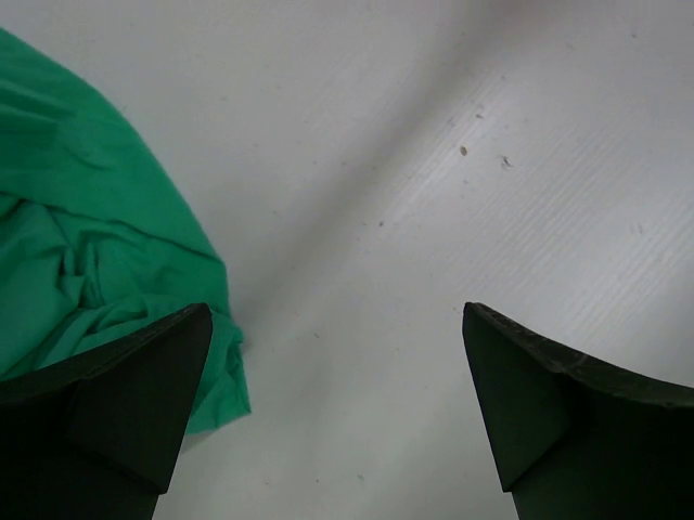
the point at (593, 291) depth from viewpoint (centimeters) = 25
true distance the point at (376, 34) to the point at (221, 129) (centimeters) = 13
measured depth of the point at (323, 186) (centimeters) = 29
